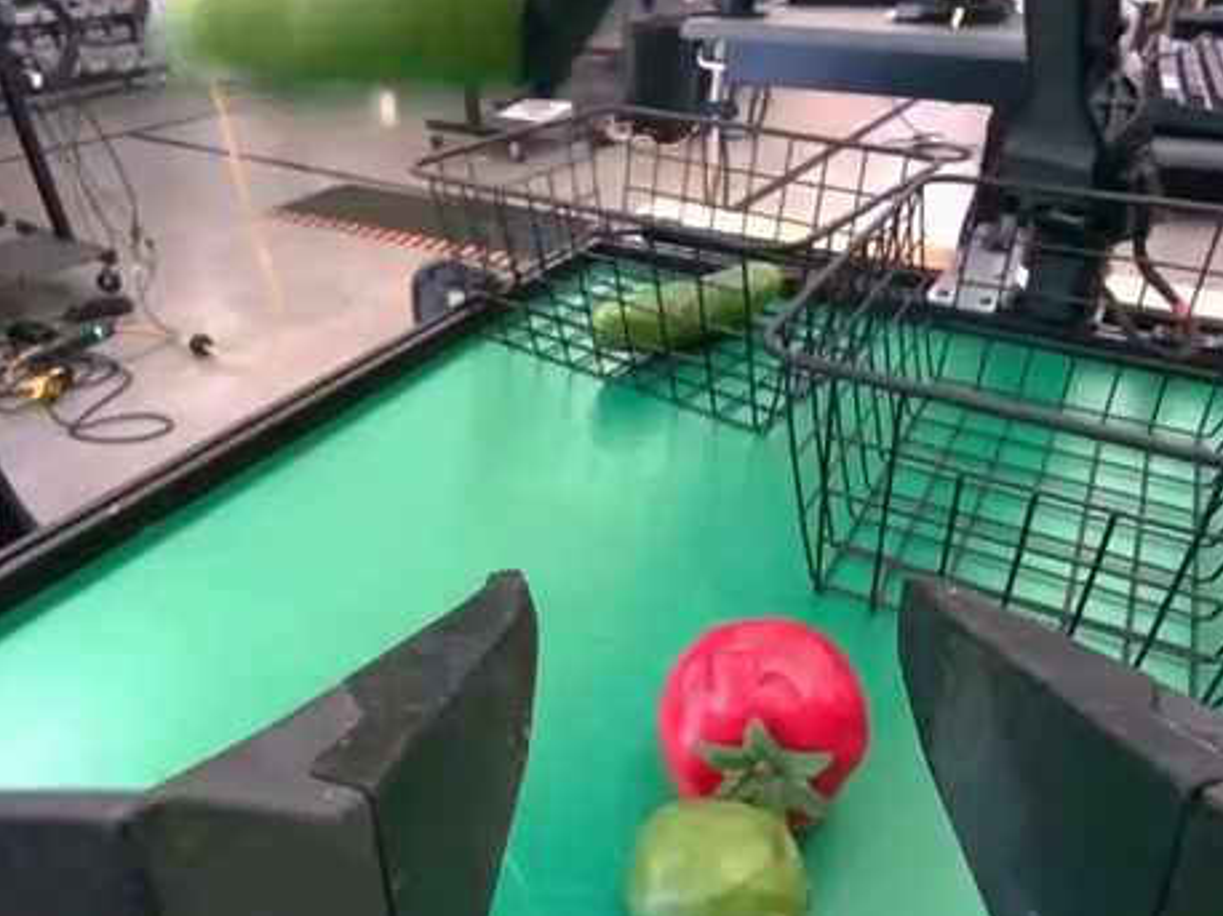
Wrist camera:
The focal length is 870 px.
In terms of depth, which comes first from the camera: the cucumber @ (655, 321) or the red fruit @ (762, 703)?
It looks like the red fruit is nearer.
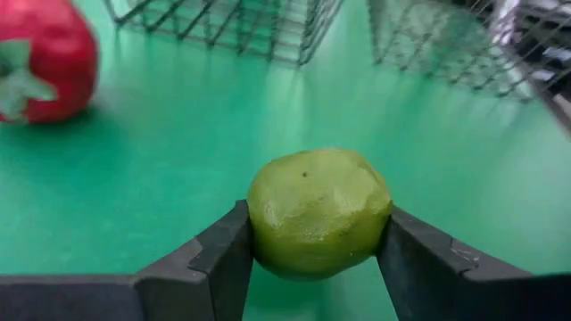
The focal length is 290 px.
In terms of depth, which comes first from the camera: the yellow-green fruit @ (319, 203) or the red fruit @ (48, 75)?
It looks like the yellow-green fruit is nearer.
